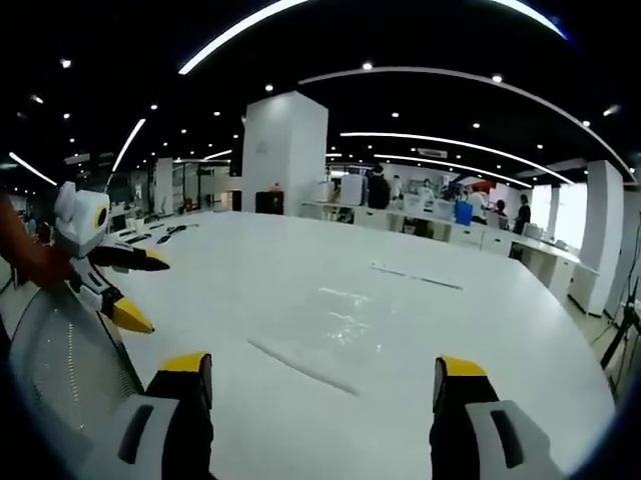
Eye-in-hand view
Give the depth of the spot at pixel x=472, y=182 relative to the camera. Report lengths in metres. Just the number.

5.01

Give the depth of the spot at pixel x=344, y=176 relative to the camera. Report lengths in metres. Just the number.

2.52

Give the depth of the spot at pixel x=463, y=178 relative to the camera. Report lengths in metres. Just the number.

5.10

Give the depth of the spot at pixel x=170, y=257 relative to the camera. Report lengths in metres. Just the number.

0.58

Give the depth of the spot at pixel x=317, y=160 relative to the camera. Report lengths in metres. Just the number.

3.10

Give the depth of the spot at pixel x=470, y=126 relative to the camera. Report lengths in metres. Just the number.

3.02

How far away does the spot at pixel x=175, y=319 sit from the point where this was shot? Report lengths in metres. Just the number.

0.30

